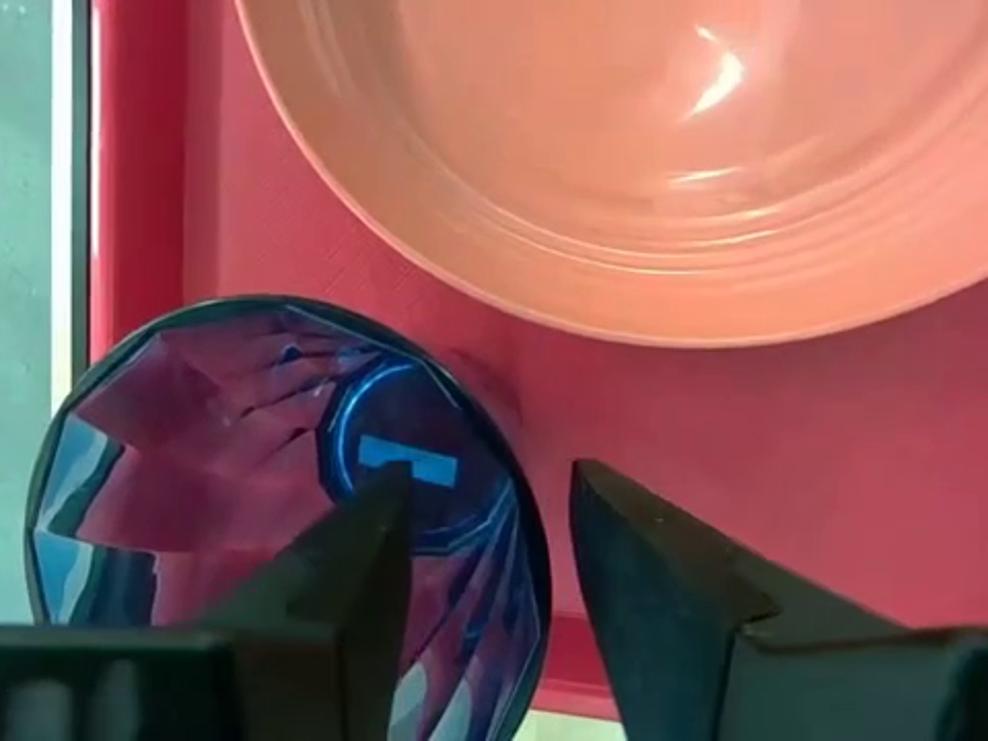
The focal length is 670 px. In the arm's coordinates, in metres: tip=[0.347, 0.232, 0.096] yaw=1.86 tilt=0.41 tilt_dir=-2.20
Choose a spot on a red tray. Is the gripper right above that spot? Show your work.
Red tray: at (871, 445)
Spot straight below the gripper: (557, 429)
Error right in the picture ≈ 0.089 m
Error up in the picture ≈ -0.003 m
Picture right, in the arm's axes = (cos(yaw), sin(yaw)) = (cos(1.86), sin(1.86)) = (-0.285, 0.958)
Picture up, in the arm's axes = (-sin(yaw), cos(yaw)) = (-0.958, -0.285)
Move = error right · picture right + error up · picture up = 0.089 · (-0.285, 0.958) + (-0.003) · (-0.958, -0.285) = (-0.022, 0.086) m
New position = tip + move = (0.347, 0.232) + (-0.022, 0.086) = (0.325, 0.318) m
Distance to move = √((-0.022)² + 0.086²) = 0.089 m
Lined up (within 0.02 m)? 0.089 ≥ 0.02, so no
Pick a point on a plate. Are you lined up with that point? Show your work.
Plate: at (688, 173)
Spot straight below the gripper: (557, 429)
Error right in the picture ≈ 0.038 m
Error up in the picture ≈ 0.074 m
Picture right, in the arm's axes = (cos(yaw), sin(yaw)) = (cos(1.86), sin(1.86)) = (-0.285, 0.958)
Picture up, in the arm's axes = (-sin(yaw), cos(yaw)) = (-0.958, -0.285)
Move = error right · picture right + error up · picture up = 0.038 · (-0.285, 0.958) + 0.074 · (-0.958, -0.285) = (-0.082, 0.015) m
New position = tip + move = (0.347, 0.232) + (-0.082, 0.015) = (0.265, 0.247) m
Distance to move = √((-0.082)² + 0.015²) = 0.083 m
Lined up (within 0.02 m)? 0.083 ≥ 0.02, so no
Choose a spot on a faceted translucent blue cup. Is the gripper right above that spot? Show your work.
Faceted translucent blue cup: at (153, 441)
Spot straight below the gripper: (557, 429)
Error right in the picture ≈ -0.058 m
Error up in the picture ≈ 0.008 m
Picture right, in the arm's axes = (cos(yaw), sin(yaw)) = (cos(1.86), sin(1.86)) = (-0.285, 0.958)
Picture up, in the arm's axes = (-sin(yaw), cos(yaw)) = (-0.958, -0.285)
Move = error right · picture right + error up · picture up = -0.058 · (-0.285, 0.958) + 0.008 · (-0.958, -0.285) = (0.009, -0.058) m
New position = tip + move = (0.347, 0.232) + (0.009, -0.058) = (0.356, 0.174) m
Distance to move = √(0.009² + (-0.058)²) = 0.059 m
Lined up (within 0.02 m)? 0.059 ≥ 0.02, so no
